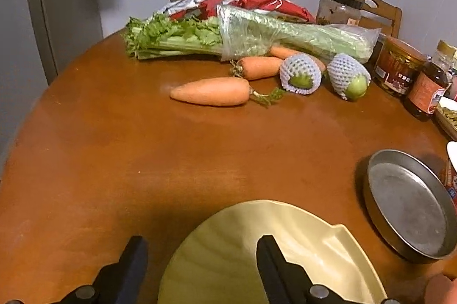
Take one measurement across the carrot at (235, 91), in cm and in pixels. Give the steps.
Actual span ≈ 12.7 cm
Opposite edges: (170, 91), (282, 91)
Span in pixels = 282 - 170 = 112 px
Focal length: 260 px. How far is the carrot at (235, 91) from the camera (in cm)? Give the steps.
Depth = focal length × actual span / span in pixels = 260 × 12.7 / 112 = 29.5 cm
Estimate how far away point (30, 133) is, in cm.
24.7
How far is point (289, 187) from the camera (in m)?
0.221
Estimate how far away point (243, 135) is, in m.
0.261
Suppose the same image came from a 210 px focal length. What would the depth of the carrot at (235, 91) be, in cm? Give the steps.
Depth = focal length × actual span / span in pixels = 210 × 12.7 / 112 = 23.8 cm
